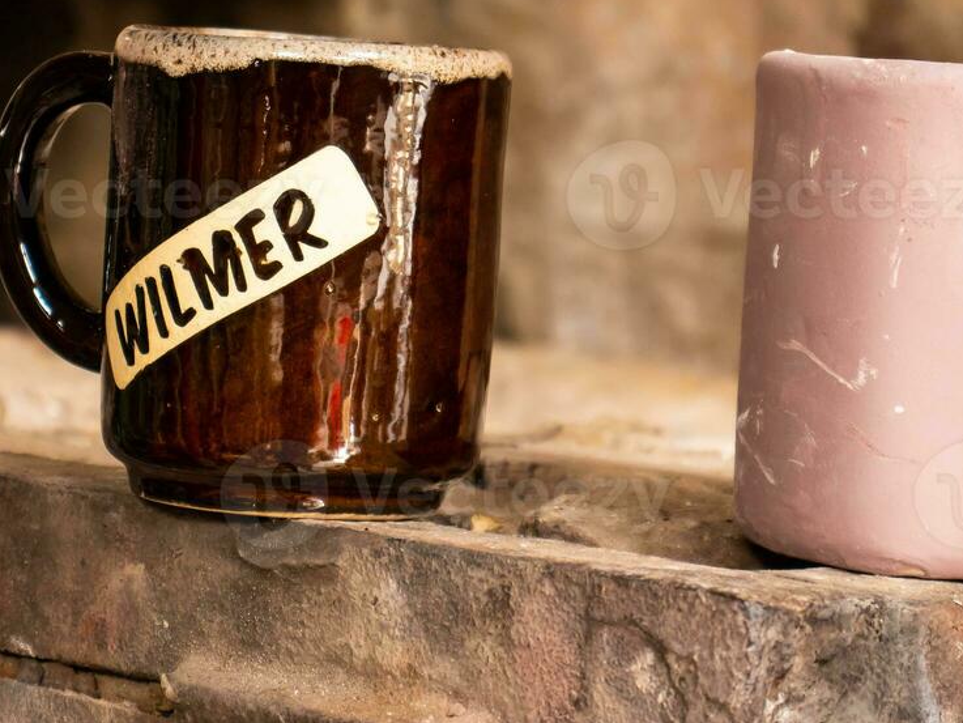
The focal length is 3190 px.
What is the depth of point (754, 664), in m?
0.683
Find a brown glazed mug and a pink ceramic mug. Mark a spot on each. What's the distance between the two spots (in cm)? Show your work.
Brown glazed mug: at (273, 263), depth ≈ 72.0 cm
Pink ceramic mug: at (961, 315), depth ≈ 70.8 cm
Gap across the image ≈ 15.3 cm
Depth gap = 72.0 - 70.8 = 1.2 cm
Total distance = √(gap across the image² + depth gap²) = √(15.3² + 1.2²) = 15.3 cm
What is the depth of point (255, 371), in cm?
72.1
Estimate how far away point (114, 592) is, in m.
0.769
